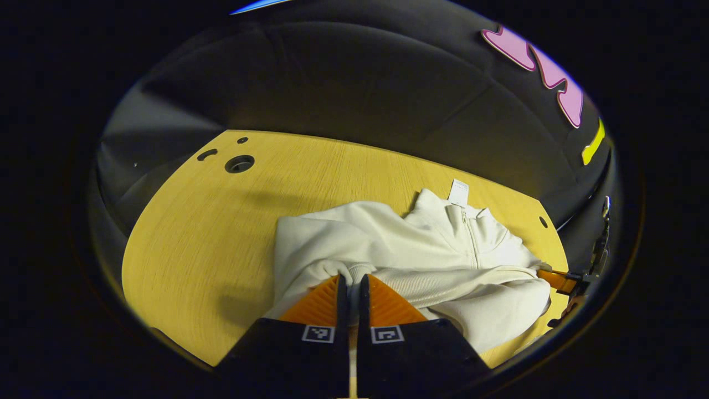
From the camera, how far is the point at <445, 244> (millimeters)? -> 205 millimeters.
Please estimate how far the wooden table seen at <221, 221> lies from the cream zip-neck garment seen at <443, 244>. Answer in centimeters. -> 29.3 centimeters.
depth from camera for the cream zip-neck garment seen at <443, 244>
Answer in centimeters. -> 20.4 centimeters.
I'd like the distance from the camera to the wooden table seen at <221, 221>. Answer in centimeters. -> 18.6 centimeters.
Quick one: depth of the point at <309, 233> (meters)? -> 0.176 meters.
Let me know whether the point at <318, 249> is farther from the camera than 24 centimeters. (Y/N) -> N.
